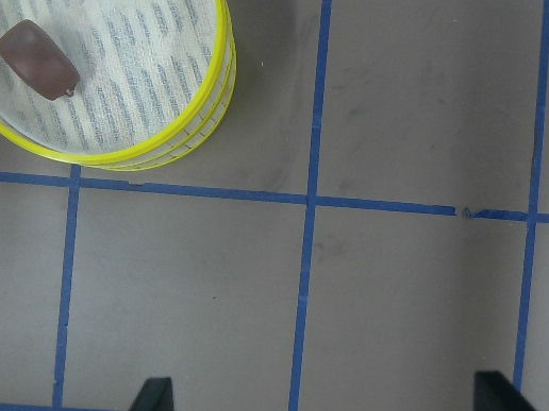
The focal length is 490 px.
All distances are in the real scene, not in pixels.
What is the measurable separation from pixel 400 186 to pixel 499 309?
0.171m

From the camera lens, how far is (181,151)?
1.580 feet

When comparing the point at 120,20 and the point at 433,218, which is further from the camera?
the point at 433,218

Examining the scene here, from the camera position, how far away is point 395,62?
512 mm

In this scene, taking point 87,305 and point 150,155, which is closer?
point 150,155

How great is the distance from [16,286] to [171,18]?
1.033 feet

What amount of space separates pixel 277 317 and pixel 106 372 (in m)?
0.185

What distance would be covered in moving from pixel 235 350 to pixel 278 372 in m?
0.050

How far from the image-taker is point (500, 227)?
519 millimetres

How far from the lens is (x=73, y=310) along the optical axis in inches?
20.24

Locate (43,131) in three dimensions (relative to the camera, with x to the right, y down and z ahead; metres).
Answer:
(-0.195, -0.063, 0.419)

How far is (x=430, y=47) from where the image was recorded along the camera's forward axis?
512 millimetres

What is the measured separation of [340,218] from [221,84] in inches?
7.40

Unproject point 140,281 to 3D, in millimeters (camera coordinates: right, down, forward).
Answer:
(-138, 79, 514)

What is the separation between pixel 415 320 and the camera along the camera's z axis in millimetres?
520

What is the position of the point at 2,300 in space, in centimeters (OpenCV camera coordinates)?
(-27.9, 9.7, 51.3)

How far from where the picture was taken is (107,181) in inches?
20.09

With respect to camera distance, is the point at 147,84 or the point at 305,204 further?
the point at 305,204

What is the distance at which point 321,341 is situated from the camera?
51.9cm

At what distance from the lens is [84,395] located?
0.517m

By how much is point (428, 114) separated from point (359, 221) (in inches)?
5.32
